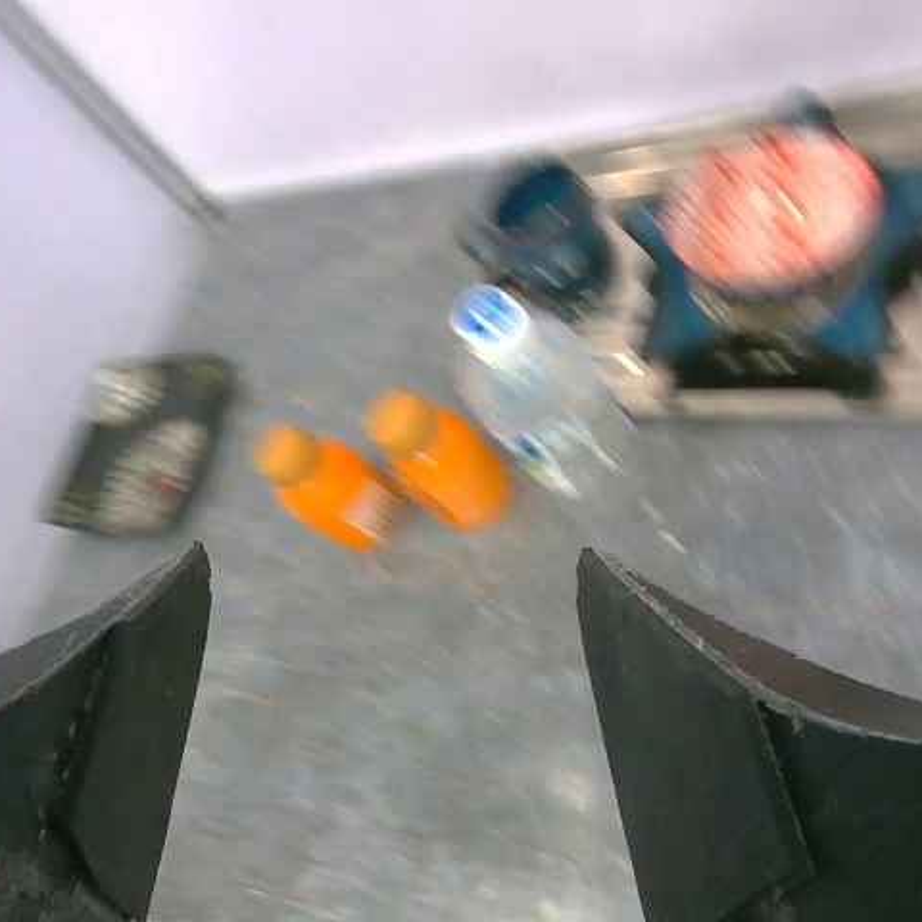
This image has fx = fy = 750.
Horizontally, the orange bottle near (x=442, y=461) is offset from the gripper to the right.
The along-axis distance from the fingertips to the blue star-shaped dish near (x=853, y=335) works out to 25 centimetres.
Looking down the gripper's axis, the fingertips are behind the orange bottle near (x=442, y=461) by 23 centimetres.
